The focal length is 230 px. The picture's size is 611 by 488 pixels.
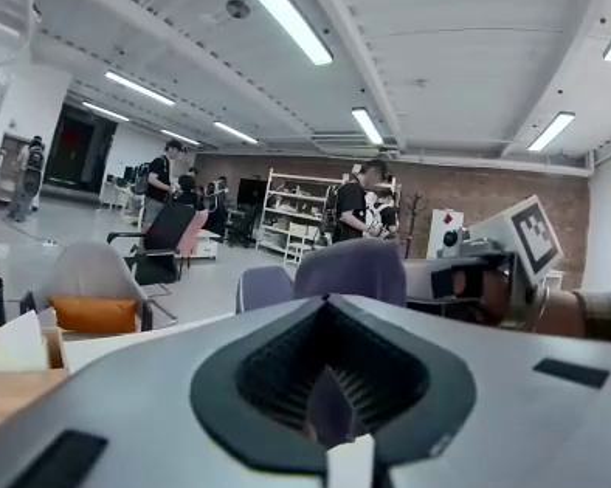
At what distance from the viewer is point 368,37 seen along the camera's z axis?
1670 millimetres

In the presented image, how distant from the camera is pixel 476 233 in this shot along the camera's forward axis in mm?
202

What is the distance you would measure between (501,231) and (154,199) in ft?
11.238

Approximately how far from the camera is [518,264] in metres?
0.152

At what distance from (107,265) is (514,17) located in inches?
125.35

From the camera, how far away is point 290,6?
3.689 ft

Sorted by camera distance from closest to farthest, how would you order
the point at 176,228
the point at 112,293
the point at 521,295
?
the point at 521,295 < the point at 112,293 < the point at 176,228

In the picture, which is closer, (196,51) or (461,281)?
(461,281)

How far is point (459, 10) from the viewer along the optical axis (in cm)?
103.7

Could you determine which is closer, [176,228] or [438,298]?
[438,298]

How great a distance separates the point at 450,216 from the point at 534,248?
4.312 metres

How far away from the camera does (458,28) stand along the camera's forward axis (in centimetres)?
123.2

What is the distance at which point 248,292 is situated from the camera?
1.045 m

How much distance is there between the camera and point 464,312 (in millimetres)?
182

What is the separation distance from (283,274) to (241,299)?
1.072ft

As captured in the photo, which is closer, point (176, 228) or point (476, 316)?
point (476, 316)

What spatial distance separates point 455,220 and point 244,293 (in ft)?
13.049

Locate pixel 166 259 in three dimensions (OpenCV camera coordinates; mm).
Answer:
(-1102, 163, 1777)

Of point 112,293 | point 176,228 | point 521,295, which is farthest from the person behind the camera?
point 176,228

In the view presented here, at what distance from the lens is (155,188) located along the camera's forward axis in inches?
107.08

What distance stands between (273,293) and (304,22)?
1.911 metres

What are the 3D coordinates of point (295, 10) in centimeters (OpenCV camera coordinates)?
(-10.1, -166.3, 115.3)

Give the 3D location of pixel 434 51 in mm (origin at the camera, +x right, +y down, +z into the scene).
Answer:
(1313, -1855, 1616)
